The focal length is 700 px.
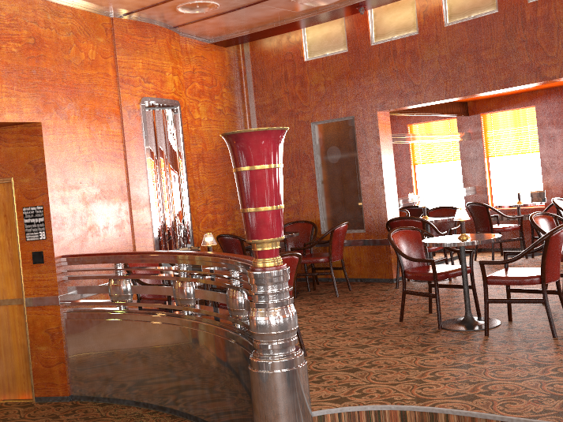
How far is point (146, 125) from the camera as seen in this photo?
7256 mm

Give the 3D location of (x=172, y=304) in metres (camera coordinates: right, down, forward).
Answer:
(-0.86, 0.73, 5.51)

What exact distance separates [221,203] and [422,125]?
2.95 meters

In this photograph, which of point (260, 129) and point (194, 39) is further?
point (194, 39)

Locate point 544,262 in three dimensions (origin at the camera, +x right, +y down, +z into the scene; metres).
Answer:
(1.93, 0.37, 5.18)

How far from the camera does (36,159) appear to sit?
239 inches

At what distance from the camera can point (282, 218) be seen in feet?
12.7

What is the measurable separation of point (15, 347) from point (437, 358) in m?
3.76

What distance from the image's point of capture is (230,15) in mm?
7604

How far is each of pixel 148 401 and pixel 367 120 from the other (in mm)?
4336

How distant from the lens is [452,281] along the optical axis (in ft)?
26.5

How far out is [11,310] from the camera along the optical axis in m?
6.30

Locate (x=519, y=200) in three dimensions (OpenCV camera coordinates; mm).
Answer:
(3264, -143, 9650)

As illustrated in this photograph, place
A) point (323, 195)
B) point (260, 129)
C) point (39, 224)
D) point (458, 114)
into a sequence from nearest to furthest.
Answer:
point (260, 129), point (39, 224), point (323, 195), point (458, 114)

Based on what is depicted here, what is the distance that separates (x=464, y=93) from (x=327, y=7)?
1.77 meters

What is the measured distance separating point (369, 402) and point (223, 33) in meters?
5.59

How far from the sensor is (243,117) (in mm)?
9394

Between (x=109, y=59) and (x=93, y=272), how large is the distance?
6.99ft

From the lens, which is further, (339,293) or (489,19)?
(339,293)

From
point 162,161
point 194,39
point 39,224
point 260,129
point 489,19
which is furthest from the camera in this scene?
point 194,39

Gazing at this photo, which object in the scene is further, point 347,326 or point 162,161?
point 162,161

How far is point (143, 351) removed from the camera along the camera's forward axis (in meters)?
5.69

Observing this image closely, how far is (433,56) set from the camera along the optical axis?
774cm
